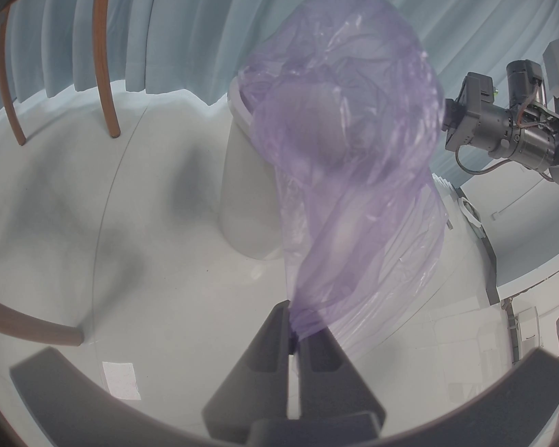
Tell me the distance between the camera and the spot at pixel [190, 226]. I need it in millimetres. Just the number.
305
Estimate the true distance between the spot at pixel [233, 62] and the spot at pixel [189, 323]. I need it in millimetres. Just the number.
647
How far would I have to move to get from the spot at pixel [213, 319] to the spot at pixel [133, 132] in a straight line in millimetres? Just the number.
459
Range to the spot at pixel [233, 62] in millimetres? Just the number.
397
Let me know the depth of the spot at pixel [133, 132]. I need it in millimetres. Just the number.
333
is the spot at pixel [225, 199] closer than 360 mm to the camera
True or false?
true
